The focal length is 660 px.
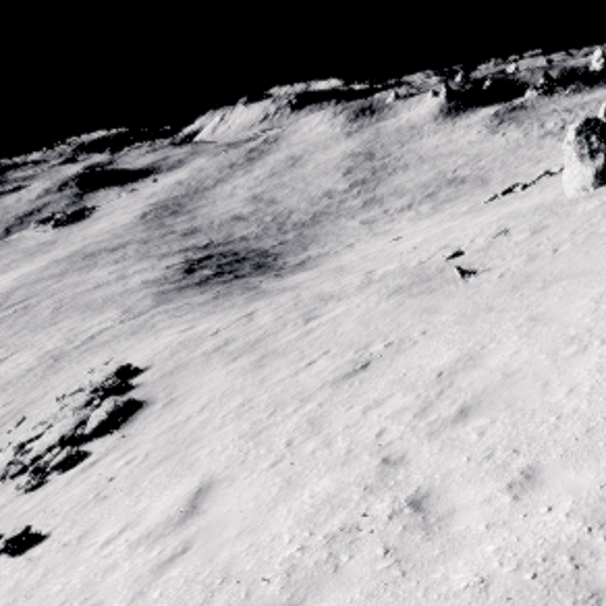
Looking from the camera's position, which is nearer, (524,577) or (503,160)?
(524,577)

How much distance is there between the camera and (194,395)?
52.5 ft

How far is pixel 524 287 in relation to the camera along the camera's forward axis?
14.4 meters

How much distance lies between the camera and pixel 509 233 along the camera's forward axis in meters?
22.6

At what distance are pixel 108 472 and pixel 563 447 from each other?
30.2 ft

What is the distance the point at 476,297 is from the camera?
1507 centimetres

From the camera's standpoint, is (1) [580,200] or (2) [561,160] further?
(2) [561,160]

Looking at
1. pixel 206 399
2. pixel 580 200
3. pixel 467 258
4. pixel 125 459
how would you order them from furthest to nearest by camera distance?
pixel 580 200 > pixel 467 258 > pixel 206 399 > pixel 125 459

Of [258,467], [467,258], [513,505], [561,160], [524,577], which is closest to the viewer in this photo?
[524,577]

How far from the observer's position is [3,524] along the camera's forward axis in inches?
508

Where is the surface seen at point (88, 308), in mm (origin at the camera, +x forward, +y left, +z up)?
(42463, 14131, -483)

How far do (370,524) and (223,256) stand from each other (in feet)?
164

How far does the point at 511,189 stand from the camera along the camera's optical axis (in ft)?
139

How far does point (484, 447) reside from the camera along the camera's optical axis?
7.72 m

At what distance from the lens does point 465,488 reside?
22.7 feet

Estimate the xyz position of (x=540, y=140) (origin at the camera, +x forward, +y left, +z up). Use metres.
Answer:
(76.33, -25.20, 17.02)

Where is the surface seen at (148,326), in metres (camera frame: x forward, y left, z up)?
(31.46, 7.52, -1.26)

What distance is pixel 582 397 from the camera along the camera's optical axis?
8.05m

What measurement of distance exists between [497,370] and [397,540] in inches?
171

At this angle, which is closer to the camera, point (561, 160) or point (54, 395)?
point (54, 395)

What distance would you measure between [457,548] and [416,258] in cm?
2192

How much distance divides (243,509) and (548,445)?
12.6 ft

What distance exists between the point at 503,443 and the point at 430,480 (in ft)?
3.13
